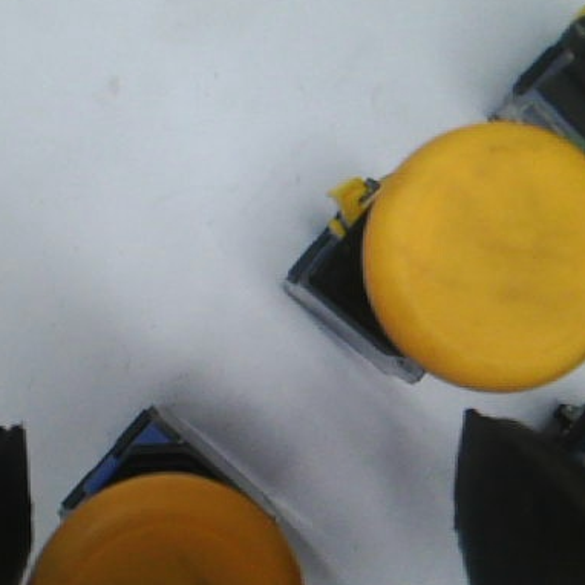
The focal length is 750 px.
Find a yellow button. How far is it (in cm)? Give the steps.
Pixel: (500, 247)
Opposite edges: (497, 123), (497, 389)
Span in pixels = 389 − 123 = 266 px
Physical span ≈ 3.8 cm
Depth = focal length × physical span ÷ span in pixels = 750 × 3.8 ÷ 266 = 10.7 cm
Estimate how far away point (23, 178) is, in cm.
17.4
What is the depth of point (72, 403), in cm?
17.3
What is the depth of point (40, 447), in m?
0.172
